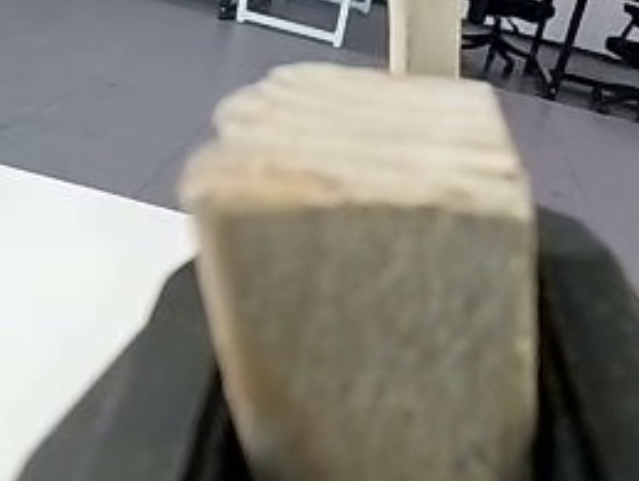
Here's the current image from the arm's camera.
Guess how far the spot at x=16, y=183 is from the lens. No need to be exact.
49 cm.
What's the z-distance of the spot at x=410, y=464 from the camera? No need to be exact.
6 cm.
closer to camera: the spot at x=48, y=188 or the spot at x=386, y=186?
The spot at x=386, y=186.
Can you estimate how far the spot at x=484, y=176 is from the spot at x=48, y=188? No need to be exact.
48 cm.
